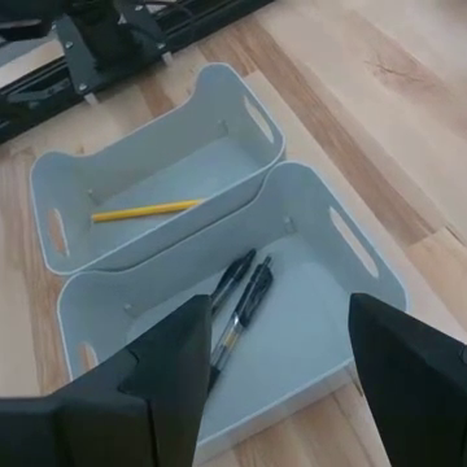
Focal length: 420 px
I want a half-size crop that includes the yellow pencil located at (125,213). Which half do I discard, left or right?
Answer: right
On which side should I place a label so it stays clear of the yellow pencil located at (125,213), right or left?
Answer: right
